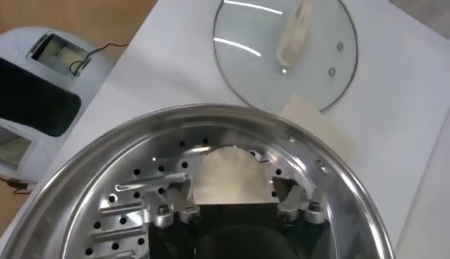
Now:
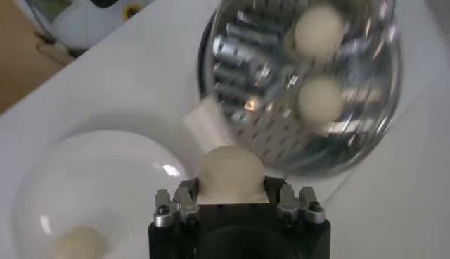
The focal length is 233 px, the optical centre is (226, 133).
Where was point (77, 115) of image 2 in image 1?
out of view
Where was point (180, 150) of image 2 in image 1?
out of view
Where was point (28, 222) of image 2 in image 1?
out of view
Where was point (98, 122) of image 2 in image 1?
out of view
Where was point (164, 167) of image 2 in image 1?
out of view
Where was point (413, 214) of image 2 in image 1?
out of view
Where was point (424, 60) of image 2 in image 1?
[425, 80]
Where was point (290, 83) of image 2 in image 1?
out of view
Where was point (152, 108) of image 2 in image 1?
out of view
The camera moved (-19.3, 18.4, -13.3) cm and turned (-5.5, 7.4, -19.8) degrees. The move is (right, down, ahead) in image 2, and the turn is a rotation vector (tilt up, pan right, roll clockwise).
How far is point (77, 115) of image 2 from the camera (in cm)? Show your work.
Match in image 1: out of view, so can't triangulate
Depth ≈ 42.1 cm
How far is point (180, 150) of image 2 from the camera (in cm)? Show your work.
Match in image 1: out of view, so can't triangulate
Depth ≈ 47.6 cm
